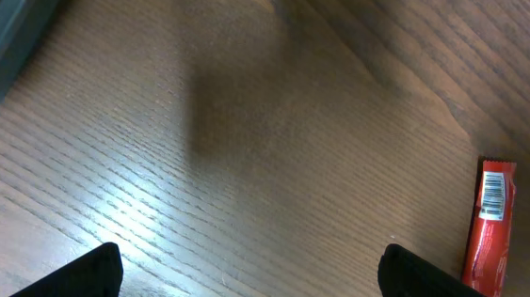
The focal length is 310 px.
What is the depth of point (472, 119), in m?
0.21
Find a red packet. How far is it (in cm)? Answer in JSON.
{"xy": [483, 275], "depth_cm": 21.6}
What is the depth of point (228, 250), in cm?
20.0
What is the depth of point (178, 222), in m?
0.19
